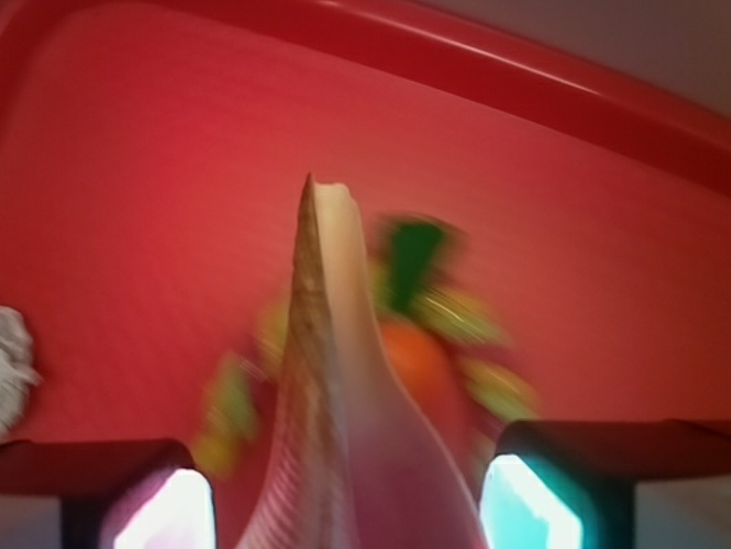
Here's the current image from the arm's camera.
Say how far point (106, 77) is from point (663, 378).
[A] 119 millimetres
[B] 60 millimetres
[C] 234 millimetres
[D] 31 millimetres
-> [C] 234 millimetres
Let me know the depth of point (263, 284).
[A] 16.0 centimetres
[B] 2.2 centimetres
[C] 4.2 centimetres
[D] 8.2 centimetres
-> [A] 16.0 centimetres
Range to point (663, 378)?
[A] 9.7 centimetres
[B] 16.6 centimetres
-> [B] 16.6 centimetres
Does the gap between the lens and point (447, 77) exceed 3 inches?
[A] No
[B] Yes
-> [B] Yes
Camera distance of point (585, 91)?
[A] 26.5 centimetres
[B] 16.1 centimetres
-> [B] 16.1 centimetres
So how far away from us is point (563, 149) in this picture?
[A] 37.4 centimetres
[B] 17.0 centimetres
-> [B] 17.0 centimetres
